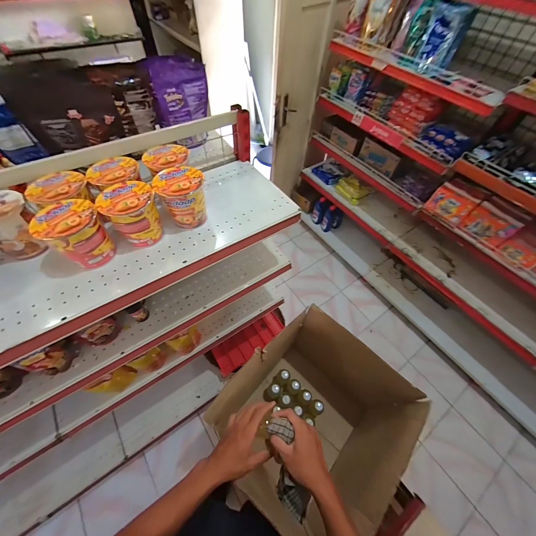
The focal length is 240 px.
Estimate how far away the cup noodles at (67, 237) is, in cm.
49.2
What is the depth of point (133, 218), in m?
0.482
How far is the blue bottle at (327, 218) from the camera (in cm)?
187.6
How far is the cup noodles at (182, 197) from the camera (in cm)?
56.8
